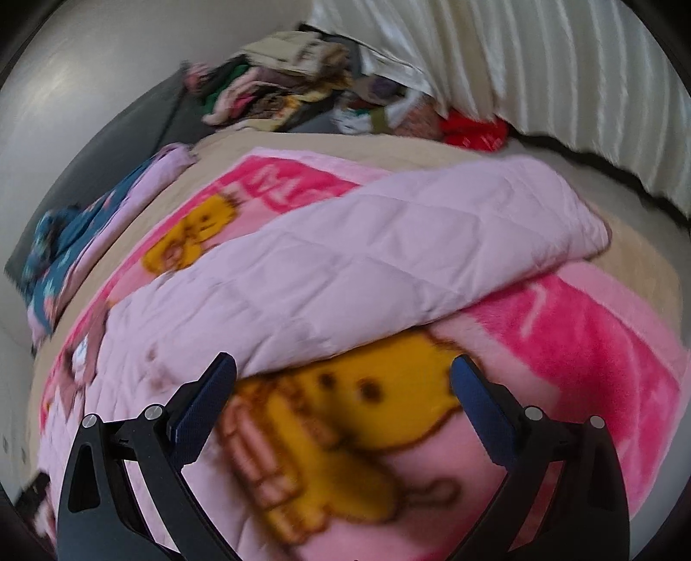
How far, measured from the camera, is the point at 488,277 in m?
0.147

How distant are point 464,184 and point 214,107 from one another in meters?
1.535

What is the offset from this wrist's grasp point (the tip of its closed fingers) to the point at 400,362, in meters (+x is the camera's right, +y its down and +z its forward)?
(0.030, 0.008, 0.013)

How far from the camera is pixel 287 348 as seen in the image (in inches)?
5.71

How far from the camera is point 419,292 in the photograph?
0.497 ft

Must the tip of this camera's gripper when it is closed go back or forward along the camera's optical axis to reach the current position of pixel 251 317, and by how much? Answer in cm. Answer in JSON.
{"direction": "forward", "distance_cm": 2.6}

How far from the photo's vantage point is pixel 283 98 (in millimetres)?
1150

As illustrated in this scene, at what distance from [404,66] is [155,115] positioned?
1553 mm

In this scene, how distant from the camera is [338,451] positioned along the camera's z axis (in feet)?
0.390

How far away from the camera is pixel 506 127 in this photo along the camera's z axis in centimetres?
93.3

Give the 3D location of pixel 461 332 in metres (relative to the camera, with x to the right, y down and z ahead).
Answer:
(0.069, 0.029, 0.143)

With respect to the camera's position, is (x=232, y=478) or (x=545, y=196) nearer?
(x=232, y=478)

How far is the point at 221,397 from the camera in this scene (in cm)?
9.3

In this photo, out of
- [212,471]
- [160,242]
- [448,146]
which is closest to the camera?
[212,471]

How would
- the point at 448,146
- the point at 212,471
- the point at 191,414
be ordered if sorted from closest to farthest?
1. the point at 191,414
2. the point at 212,471
3. the point at 448,146

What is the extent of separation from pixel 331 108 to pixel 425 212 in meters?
1.466

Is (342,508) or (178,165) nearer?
(342,508)

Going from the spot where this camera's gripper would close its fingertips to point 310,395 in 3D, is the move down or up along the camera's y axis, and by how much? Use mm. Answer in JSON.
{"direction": "down", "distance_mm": 29}

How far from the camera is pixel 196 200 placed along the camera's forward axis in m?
0.479

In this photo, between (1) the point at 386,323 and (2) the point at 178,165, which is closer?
(1) the point at 386,323

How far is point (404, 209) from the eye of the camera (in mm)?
193

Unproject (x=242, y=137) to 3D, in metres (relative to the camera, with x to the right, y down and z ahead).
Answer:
(-0.359, -0.510, 0.786)

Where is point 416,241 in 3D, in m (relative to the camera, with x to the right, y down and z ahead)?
(0.048, -0.028, 0.171)

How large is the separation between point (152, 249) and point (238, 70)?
135.2 centimetres

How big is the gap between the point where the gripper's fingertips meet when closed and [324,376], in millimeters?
30

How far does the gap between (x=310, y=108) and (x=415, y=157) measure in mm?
1275

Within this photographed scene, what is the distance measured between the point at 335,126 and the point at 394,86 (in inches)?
15.55
